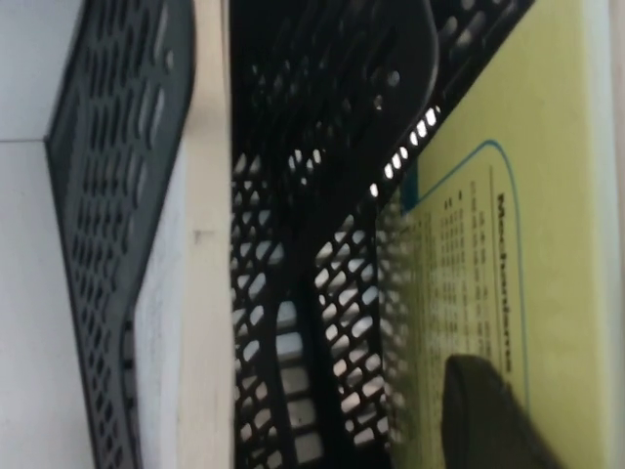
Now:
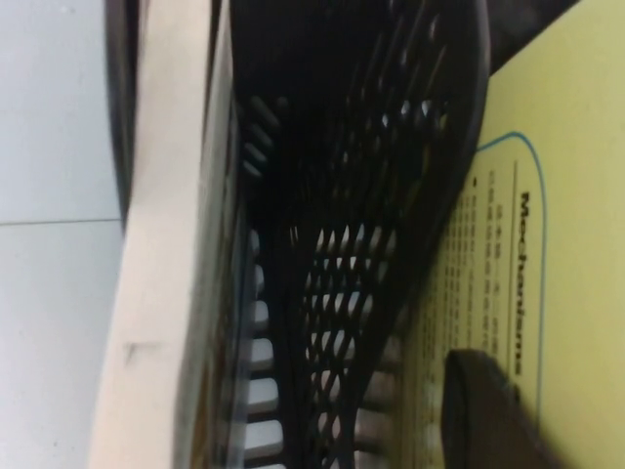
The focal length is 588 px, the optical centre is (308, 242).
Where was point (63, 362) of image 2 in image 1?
out of view
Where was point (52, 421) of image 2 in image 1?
out of view
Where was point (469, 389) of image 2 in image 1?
on the gripper
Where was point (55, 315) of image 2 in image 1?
out of view
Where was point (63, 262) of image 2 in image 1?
out of view
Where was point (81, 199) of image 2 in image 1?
out of view
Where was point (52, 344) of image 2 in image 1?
out of view
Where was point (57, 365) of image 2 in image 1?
out of view
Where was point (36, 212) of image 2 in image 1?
out of view
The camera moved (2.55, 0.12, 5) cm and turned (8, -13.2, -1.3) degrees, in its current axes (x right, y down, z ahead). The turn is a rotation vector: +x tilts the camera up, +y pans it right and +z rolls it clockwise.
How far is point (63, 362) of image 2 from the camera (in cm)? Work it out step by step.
Match in image 1: out of view, so can't triangulate
Depth by eye ≈ 36.1 cm
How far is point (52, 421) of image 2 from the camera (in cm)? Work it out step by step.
Match in image 1: out of view, so can't triangulate
Depth by eye ≈ 34.6 cm
